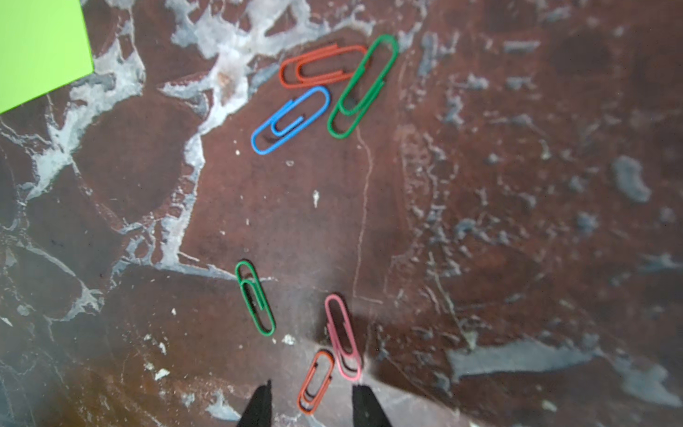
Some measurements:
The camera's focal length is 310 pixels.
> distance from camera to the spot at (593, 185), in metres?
Estimated at 0.079 metres.
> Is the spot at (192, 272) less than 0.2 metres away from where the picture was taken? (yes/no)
Yes
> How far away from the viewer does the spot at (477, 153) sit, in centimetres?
The spot at (477, 153) sits about 8.5 centimetres away.
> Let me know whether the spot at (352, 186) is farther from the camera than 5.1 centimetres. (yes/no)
Yes
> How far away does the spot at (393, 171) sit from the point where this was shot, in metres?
Depth: 0.092 metres.
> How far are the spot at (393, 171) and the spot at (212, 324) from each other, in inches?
They're about 3.7 inches apart.
